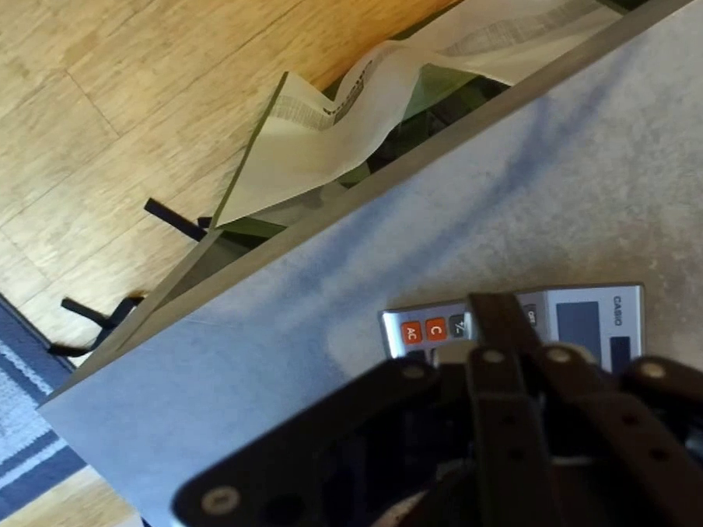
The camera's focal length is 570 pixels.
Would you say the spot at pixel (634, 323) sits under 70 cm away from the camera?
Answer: Yes
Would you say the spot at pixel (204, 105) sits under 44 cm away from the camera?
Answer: No
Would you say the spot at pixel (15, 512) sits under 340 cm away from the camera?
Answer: Yes
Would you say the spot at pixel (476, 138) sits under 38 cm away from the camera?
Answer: Yes
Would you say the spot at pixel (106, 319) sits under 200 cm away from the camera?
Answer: Yes
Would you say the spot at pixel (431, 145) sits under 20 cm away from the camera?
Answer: No
